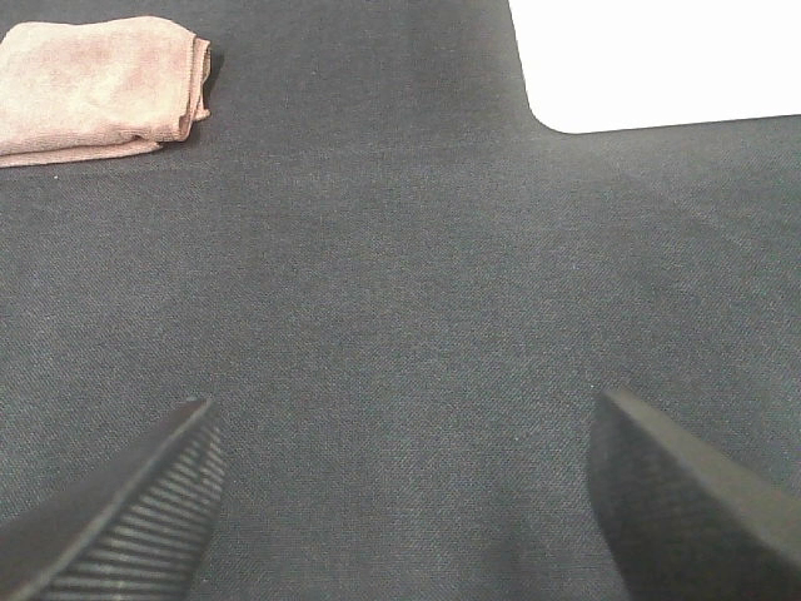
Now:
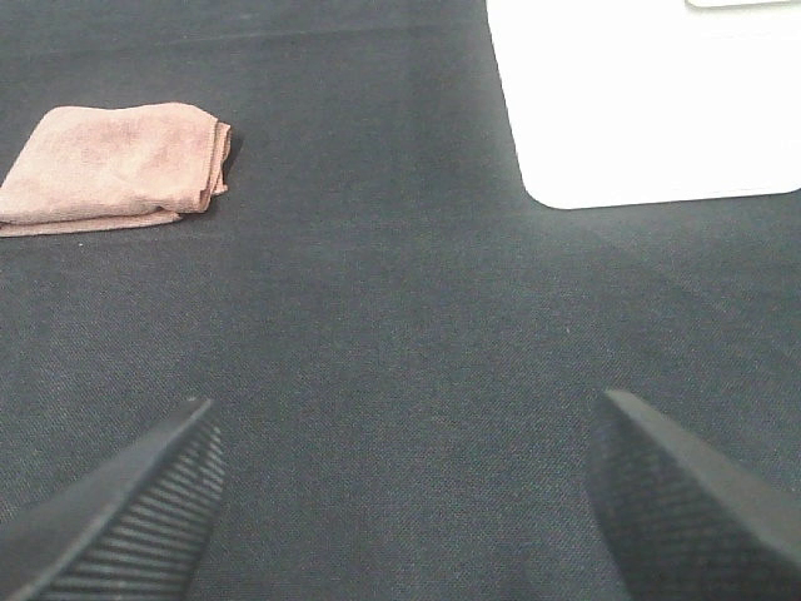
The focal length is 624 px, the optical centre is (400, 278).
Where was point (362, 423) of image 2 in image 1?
[358, 367]
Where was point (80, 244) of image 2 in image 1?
[56, 177]
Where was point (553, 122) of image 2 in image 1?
[563, 34]
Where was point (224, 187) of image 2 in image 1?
[205, 111]
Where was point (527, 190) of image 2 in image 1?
[534, 114]
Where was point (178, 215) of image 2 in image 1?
[157, 144]
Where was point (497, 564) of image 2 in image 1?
[496, 508]
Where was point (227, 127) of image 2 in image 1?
[205, 43]
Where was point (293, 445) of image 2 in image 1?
[287, 389]
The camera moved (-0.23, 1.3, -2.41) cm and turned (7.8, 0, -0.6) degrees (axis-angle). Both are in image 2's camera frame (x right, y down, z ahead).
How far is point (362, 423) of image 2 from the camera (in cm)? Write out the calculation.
Match in image 1: (358, 367)
Lens distortion: small
Corrected for the turn = (358, 367) rotated by (-7.8, 0, 0.6) degrees = (355, 455)
Disparity in y = 455 - 423 = 32 px
Pixels from centre = 455 - 278 = 177 px
Depth = (focal length × move down - pixels from centre × move ahead) / disparity = (624 × 1.3 - 177 × (-2.41)) / 32 = (811.2 - (-426.57)) / 32 = 1237.77 / 32 = 38.7 cm
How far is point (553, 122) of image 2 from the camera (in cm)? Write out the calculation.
Match in image 1: (563, 34)
Lens distortion: small
Corrected for the turn = (563, 34) rotated by (-7.8, 0, 0.6) degrees = (558, 129)
Disparity in y = 129 - 122 = 7 px, too small to triangulate
Depth ≈ 53.5 cm
